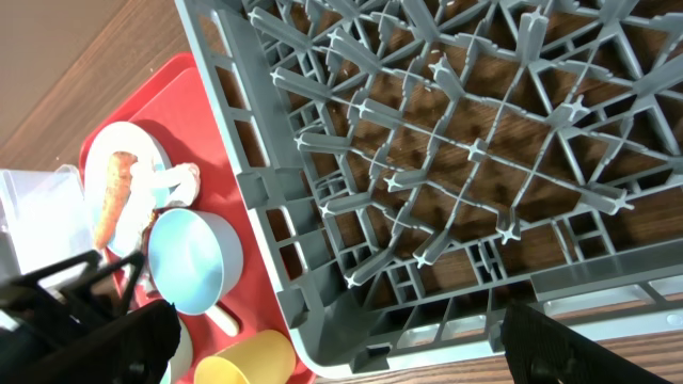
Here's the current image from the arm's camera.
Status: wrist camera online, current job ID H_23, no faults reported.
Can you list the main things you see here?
Grey rack, red tray, cups, white plate, carrot-like item, clear container
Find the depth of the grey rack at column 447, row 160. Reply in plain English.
The grey rack at column 447, row 160 is at a depth of 28.9 cm.
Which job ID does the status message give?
The job ID is H_23.
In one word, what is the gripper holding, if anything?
Nothing
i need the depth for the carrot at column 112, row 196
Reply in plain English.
Along the camera's viewing axis, the carrot at column 112, row 196 is 44.7 cm out.
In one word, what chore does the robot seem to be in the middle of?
Dishes
